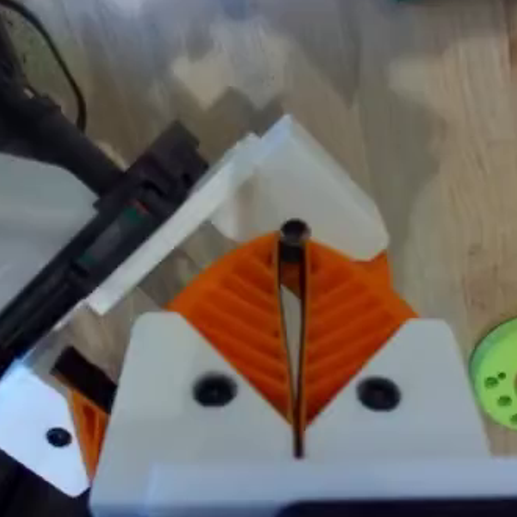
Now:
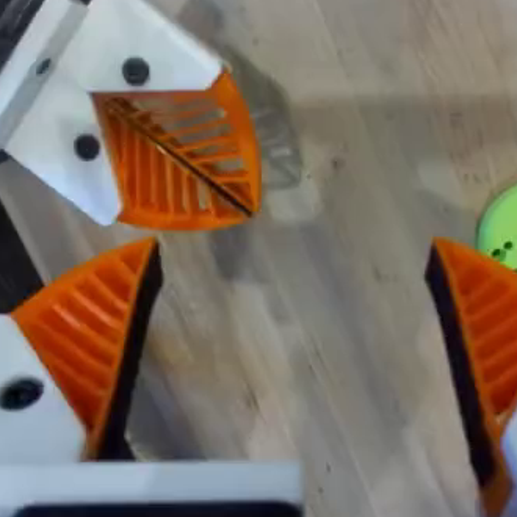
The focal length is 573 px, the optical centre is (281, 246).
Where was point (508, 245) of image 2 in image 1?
[501, 375]
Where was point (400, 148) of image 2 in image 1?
[415, 267]
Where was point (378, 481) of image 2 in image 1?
out of view
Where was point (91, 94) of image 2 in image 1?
hidden
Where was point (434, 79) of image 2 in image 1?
[462, 210]
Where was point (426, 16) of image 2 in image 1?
[466, 150]
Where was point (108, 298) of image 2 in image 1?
on the gripper
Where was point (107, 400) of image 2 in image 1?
on the gripper
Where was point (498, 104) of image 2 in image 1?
out of view
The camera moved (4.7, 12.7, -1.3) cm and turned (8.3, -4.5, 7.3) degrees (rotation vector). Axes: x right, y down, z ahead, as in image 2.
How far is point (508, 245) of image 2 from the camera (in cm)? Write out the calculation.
In image 1: (501, 375)
Lens distortion: small
With the camera's turn undone = (501, 375) rotated by (-8.3, 4.5, -7.3) degrees = (587, 437)
Disparity in y = 437 - 245 = 192 px
Pixels from centre = 437 - 246 = 191 px
Depth = (focal length · move down - pixels from centre · move ahead) / disparity = (573 · 12.7 - 191 · (-1.3)) / 192 = (7277.1 - (-248.3)) / 192 = 7525.4 / 192 = 39.2 cm
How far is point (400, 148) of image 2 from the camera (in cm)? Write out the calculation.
In image 1: (415, 267)
Lens distortion: small
With the camera's turn undone = (415, 267) rotated by (-8.3, 4.5, -7.3) degrees = (473, 331)
Disparity in y = 331 - 148 = 183 px
Pixels from centre = 331 - 246 = 85 px
Depth = (focal length · move down - pixels from centre · move ahead) / disparity = (573 · 12.7 - 85 · (-1.3)) / 183 = (7277.1 - (-110.5)) / 183 = 7387.6 / 183 = 40.4 cm
